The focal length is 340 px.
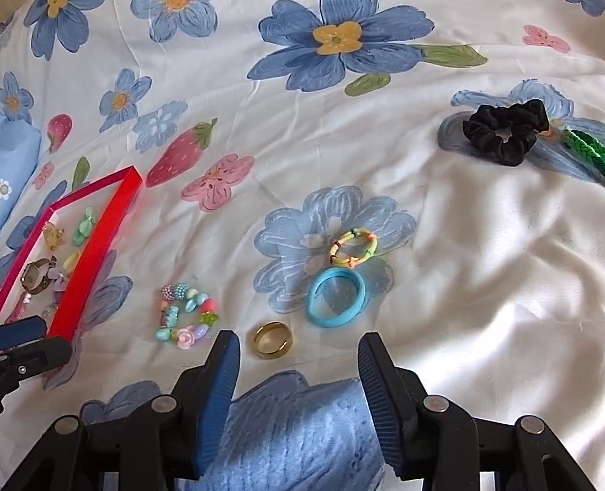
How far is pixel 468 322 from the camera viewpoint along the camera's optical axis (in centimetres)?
14.7

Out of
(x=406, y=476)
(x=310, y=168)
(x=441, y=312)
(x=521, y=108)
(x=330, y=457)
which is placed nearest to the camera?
(x=406, y=476)

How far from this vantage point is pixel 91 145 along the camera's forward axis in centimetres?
54.5

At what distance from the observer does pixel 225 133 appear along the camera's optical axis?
1.288 ft

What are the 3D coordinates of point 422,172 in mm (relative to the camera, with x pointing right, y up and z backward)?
(88, 54, -237)

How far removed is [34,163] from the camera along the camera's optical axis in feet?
2.144

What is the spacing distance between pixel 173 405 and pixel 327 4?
56.8 cm

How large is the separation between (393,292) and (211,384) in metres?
0.125

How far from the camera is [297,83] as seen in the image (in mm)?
413

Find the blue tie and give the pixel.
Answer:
[337, 297]

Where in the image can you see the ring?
(272, 339)

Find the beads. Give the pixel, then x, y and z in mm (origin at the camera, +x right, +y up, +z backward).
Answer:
(187, 318), at (-79, -50, -222)

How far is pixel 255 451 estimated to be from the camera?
5.06 inches

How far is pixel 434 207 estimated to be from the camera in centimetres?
21.3

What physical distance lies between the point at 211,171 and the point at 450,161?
238 mm

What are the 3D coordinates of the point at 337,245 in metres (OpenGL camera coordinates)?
(0.022, 0.000, -0.219)

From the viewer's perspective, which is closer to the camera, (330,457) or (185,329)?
(330,457)

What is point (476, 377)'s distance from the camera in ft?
0.438

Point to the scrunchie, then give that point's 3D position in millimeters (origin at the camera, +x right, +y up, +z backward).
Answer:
[504,133], at (158, 88, -222)

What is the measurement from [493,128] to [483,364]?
182mm

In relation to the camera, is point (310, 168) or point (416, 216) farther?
point (310, 168)
